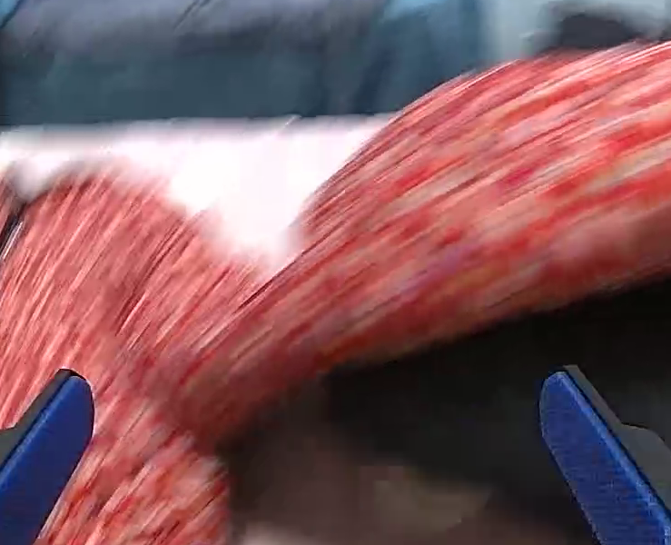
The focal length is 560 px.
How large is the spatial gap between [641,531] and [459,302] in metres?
0.12

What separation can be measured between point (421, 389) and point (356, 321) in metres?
0.04

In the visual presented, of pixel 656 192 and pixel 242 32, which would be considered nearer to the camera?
pixel 656 192

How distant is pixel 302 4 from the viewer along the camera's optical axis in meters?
0.89

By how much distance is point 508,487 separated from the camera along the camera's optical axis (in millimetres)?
189

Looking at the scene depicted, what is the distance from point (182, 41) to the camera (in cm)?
101.0

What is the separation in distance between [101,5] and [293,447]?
1314mm

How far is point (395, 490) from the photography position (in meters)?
0.33

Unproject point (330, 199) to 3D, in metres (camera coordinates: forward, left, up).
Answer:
(0.251, 0.002, 0.033)

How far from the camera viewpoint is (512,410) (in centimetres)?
18.8

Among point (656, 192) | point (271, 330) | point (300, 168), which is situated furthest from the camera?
point (300, 168)

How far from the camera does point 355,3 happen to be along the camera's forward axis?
0.88 meters

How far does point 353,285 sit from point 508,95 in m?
0.10

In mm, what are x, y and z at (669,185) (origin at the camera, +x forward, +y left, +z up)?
(145, -101, 24)

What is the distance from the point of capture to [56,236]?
1.534ft

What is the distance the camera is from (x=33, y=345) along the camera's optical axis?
0.39 m

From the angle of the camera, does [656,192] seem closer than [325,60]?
Yes

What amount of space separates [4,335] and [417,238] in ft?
1.20

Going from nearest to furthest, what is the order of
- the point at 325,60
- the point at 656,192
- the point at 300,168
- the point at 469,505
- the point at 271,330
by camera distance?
the point at 656,192 < the point at 271,330 < the point at 469,505 < the point at 300,168 < the point at 325,60

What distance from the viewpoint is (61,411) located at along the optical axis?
94 millimetres

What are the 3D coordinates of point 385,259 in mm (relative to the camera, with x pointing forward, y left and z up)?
(202, -18, 5)

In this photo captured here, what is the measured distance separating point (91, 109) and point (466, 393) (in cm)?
133.5

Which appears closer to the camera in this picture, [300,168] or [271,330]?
[271,330]
